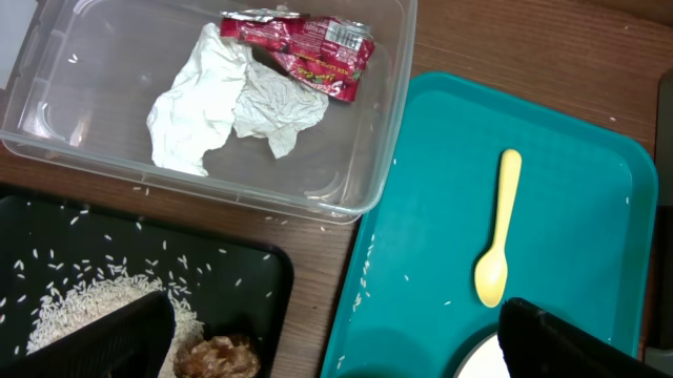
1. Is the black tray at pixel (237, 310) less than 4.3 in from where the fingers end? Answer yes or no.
no
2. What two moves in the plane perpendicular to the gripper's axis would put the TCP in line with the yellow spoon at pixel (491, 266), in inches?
right: 5.9 and down: 5.5
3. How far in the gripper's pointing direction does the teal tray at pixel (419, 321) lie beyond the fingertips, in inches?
6.5
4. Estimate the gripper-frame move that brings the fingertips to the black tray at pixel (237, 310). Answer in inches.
left: 3.5, down: 6.2 and forward: 6.0
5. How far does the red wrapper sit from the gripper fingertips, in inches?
10.9
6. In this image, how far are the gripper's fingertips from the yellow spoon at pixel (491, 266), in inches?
11.1
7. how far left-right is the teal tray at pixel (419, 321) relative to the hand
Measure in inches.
right: 3.1
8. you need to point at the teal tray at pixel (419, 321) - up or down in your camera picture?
down
